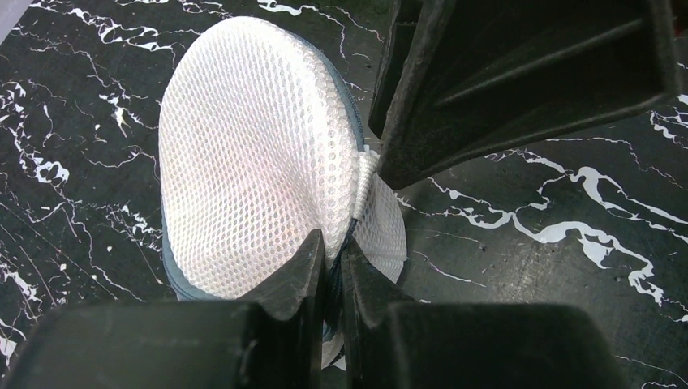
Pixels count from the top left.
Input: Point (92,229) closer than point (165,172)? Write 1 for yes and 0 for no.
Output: 0
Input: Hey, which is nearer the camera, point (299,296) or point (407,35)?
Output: point (299,296)
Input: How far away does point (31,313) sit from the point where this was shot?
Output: 12.0 in
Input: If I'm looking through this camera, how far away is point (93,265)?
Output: 11.9 in
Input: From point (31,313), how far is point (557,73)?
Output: 16.3 in
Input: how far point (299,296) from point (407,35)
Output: 3.7 in
